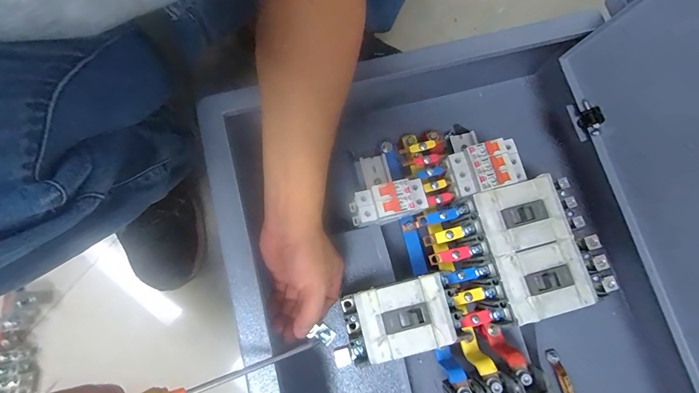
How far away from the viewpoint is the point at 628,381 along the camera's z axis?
1.661 feet

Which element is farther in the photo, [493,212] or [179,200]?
[179,200]

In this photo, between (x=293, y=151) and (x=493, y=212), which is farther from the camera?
(x=493, y=212)

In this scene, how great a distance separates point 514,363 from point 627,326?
9.31 inches

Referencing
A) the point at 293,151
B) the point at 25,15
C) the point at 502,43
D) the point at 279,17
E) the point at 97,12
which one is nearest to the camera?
the point at 25,15

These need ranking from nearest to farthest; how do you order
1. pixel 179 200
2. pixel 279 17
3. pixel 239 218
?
pixel 279 17
pixel 239 218
pixel 179 200

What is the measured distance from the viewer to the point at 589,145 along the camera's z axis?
1.441 ft

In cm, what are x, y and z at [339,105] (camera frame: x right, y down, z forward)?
(-0.9, -8.0, 30.6)

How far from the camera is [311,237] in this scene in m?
0.334

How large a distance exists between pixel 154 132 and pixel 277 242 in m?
0.204

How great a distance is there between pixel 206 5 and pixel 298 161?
0.184 metres

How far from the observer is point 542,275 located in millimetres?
379

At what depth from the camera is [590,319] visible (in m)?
0.542

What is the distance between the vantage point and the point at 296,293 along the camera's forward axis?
1.293ft

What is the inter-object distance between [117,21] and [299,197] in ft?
0.600

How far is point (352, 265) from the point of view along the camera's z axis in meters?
0.443

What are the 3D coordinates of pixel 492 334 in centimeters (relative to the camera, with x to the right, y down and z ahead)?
(18.2, 17.6, 44.4)

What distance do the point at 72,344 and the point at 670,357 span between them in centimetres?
82.4

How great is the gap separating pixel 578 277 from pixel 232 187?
0.388 m

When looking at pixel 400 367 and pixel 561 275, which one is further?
pixel 400 367

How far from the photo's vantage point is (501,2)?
2.594 ft

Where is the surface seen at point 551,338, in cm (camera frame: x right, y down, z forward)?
(34.0, 23.8, 58.5)

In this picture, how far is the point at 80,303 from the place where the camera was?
1.663 feet
